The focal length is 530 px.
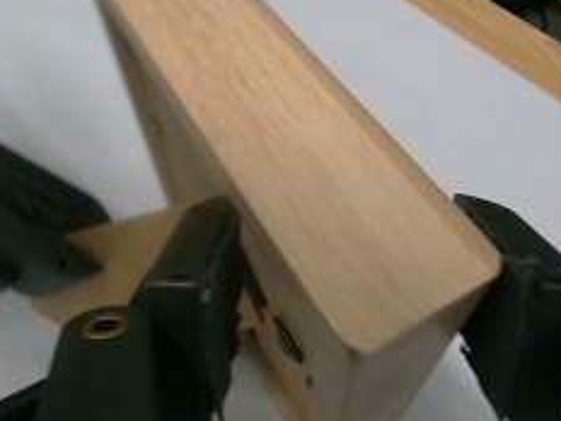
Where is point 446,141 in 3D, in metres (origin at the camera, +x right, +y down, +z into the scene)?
(0.086, -0.036, 0.270)

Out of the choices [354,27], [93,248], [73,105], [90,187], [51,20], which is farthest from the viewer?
[354,27]

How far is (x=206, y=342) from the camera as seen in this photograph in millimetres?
72

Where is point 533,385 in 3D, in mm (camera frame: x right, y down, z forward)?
(36, 25, 74)

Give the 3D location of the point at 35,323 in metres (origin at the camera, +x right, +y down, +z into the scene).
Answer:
(-0.087, 0.040, 0.187)

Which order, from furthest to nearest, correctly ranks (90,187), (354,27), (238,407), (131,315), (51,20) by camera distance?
(354,27) → (51,20) → (90,187) → (238,407) → (131,315)

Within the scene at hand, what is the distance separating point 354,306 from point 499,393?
0.029 metres

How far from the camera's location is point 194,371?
0.074m

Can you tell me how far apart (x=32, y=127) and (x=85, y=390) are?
0.721 ft

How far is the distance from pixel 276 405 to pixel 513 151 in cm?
18.2

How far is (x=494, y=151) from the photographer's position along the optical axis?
0.884 feet

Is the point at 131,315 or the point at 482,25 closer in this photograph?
the point at 131,315

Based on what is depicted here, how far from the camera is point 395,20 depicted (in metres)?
0.338

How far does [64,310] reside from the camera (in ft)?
0.523

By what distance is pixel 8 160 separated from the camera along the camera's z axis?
141mm

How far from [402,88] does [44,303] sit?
217mm

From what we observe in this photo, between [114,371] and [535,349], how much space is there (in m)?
0.056

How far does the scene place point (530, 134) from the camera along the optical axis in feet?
0.921

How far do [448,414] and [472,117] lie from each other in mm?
167

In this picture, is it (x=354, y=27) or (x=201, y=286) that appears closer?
(x=201, y=286)

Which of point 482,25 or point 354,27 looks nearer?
point 354,27

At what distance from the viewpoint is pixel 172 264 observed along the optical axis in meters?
0.075

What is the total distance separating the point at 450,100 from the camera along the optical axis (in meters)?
0.293
